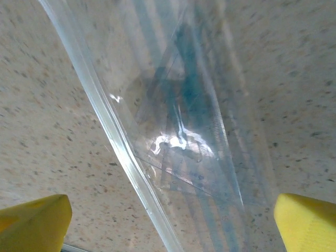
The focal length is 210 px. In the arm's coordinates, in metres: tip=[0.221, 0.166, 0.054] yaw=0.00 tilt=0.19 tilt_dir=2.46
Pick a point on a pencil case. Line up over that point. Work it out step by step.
Pencil case: pixel (178, 120)
Spot straight below the gripper: (180, 162)
Gap right in the picture ≈ -0.002 m
Gap up in the picture ≈ 0.028 m
Picture right, in the arm's axes = (cos(yaw), sin(yaw)) = (cos(0.00), sin(0.00)) = (1.000, 0.000)
Picture up, in the arm's axes = (-sin(yaw), cos(yaw)) = (0.000, 1.000)
Move = gap right * picture right + gap up * picture up = -0.002 * (1.000, 0.000) + 0.028 * (0.000, 1.000) = (-0.002, 0.028) m
Goal = tip + move = (0.221, 0.166) + (-0.002, 0.028) = (0.219, 0.194) m
Distance to move = sqrt((-0.002)^2 + 0.028^2) = 0.028 m
Lined up to begin with (within 0.02 m)? 0.028 >= 0.02, so no
